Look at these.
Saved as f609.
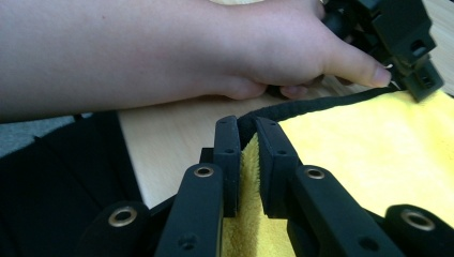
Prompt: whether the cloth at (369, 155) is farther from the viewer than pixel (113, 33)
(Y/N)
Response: Y

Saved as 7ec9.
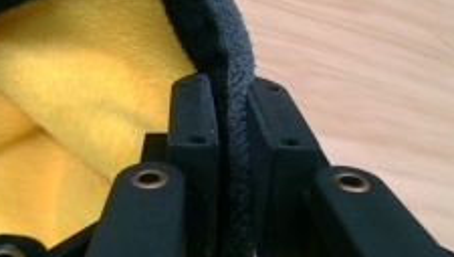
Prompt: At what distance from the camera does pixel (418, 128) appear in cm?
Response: It's about 22.2 cm away.

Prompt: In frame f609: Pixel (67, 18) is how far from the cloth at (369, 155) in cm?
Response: Somewhere around 20.6 cm.

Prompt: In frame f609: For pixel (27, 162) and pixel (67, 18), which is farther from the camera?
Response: That's pixel (27, 162).

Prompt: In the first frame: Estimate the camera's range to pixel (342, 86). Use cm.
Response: Approximately 24.5 cm.

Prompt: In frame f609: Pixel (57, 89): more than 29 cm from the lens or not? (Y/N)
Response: N

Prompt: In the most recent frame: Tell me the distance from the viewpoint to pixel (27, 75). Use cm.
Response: I'd say 14.4 cm.

